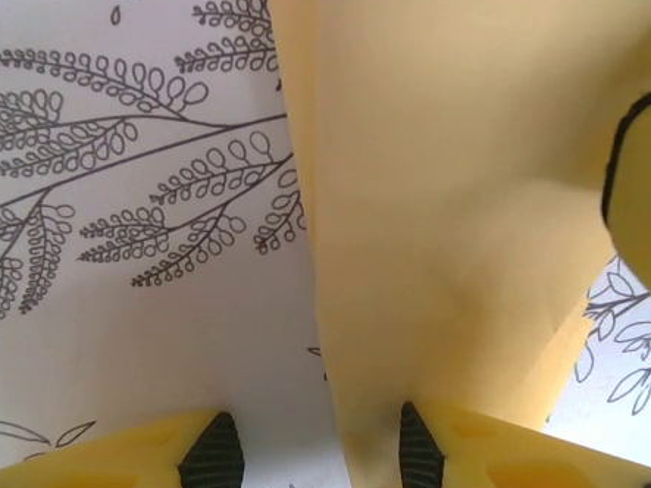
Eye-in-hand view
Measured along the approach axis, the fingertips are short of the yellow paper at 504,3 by 1.1 cm.
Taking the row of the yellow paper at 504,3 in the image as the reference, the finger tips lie below it.
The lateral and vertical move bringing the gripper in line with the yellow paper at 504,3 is 2.5 cm to the right and 6.4 cm up.
